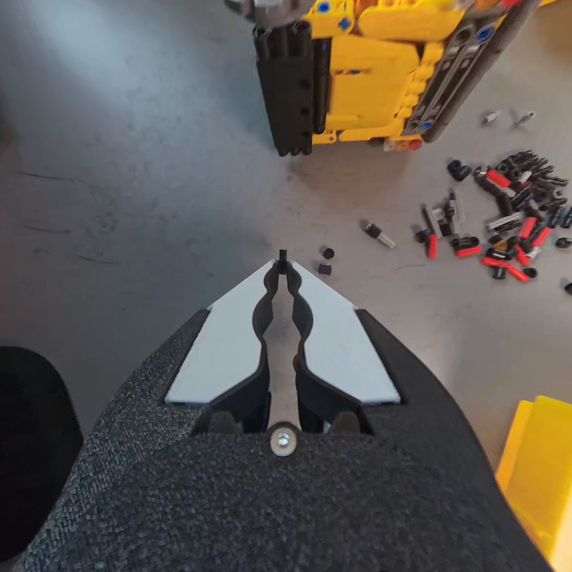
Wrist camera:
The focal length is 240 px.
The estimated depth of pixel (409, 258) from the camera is 17 centimetres.
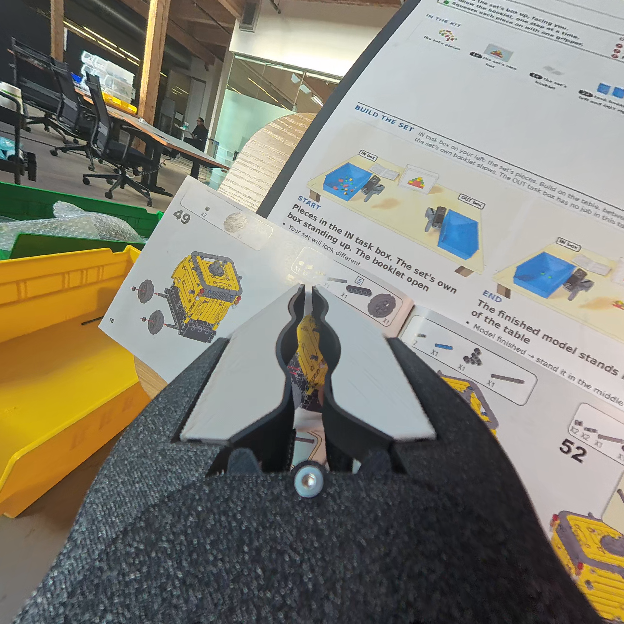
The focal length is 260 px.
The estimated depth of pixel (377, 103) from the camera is 18 centimetres.
